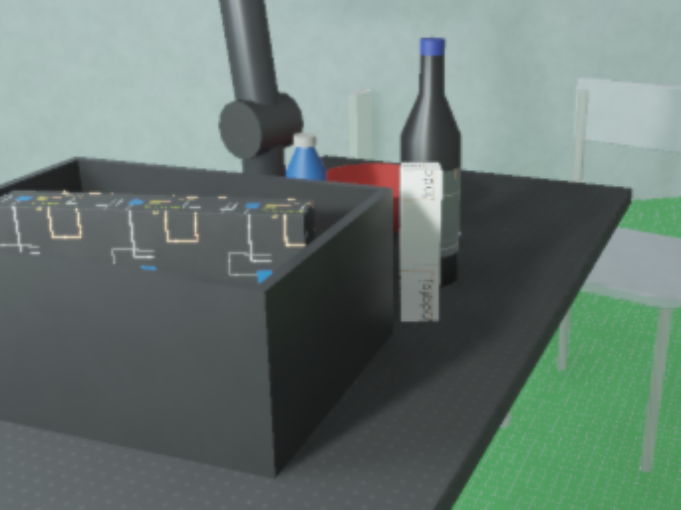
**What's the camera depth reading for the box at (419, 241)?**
Approximately 39.5 inches.

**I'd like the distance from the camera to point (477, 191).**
Approximately 60.0 inches.

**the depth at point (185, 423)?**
Approximately 30.2 inches.

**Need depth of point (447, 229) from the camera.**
Approximately 43.7 inches.

